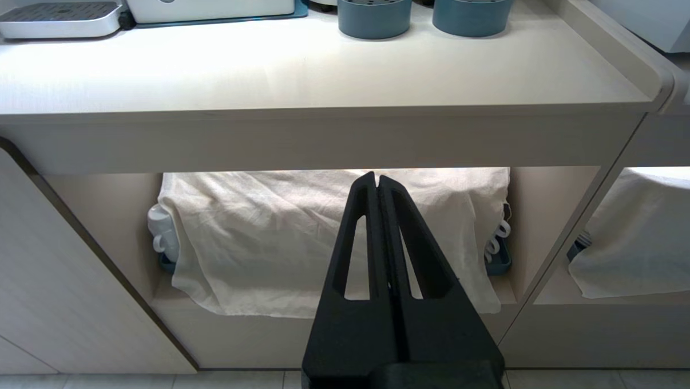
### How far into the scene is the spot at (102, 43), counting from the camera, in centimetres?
approximately 60.5cm

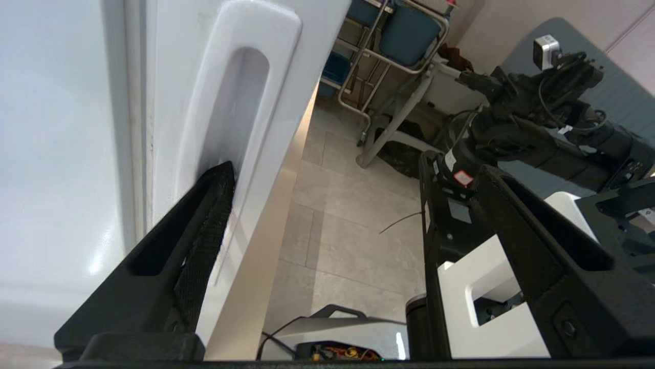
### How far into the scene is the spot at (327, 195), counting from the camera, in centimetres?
approximately 189.7cm

